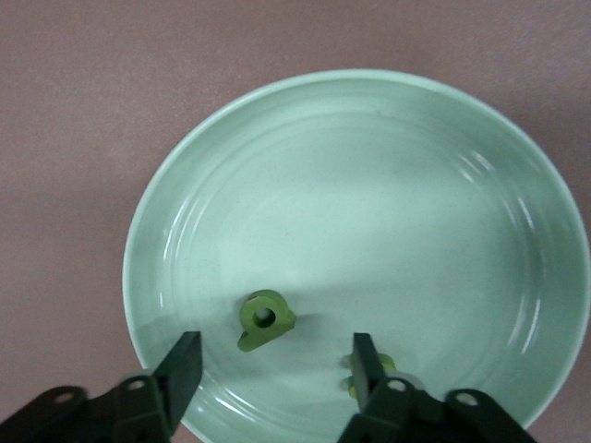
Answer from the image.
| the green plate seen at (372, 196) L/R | right |
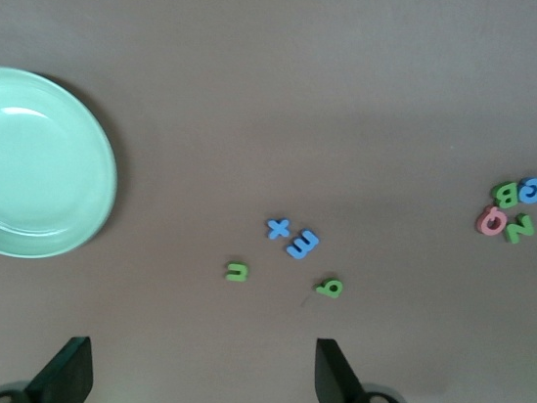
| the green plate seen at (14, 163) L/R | left |
